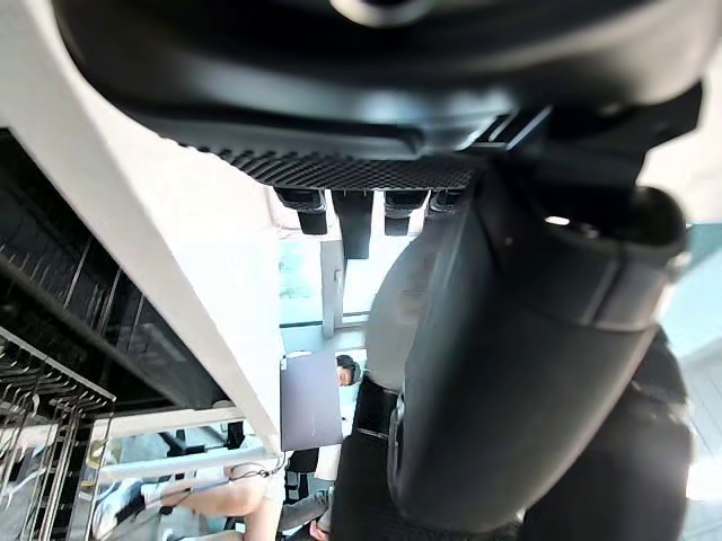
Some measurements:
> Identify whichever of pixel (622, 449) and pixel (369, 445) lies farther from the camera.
pixel (369, 445)
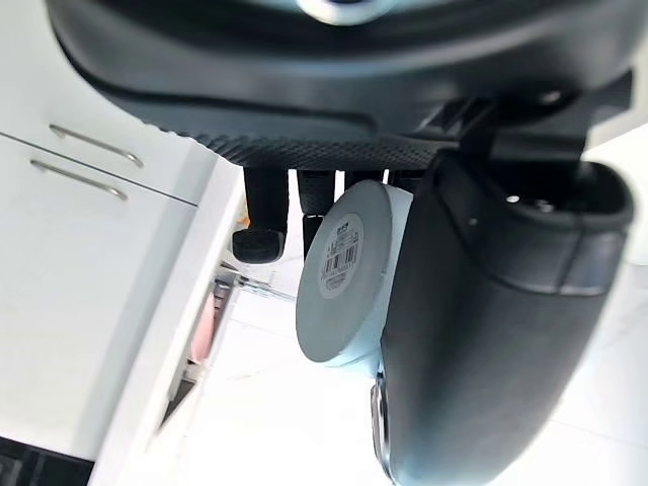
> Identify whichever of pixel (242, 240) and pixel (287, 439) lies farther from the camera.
pixel (287, 439)
